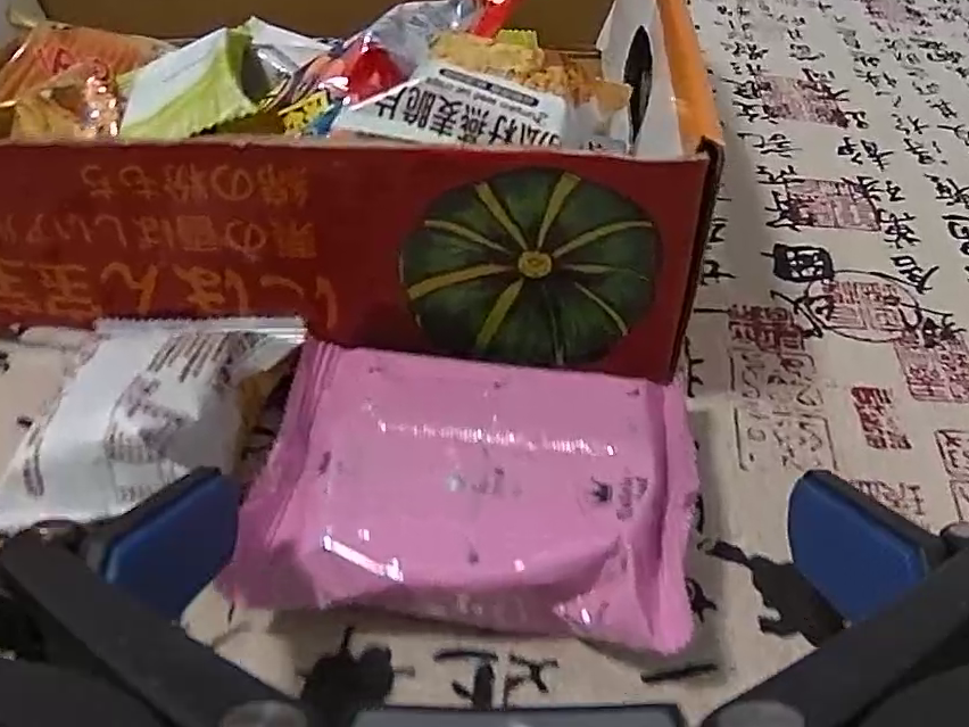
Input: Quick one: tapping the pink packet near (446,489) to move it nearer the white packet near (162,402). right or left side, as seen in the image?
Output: Right
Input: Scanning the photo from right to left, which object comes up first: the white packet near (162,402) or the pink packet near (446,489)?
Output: The pink packet
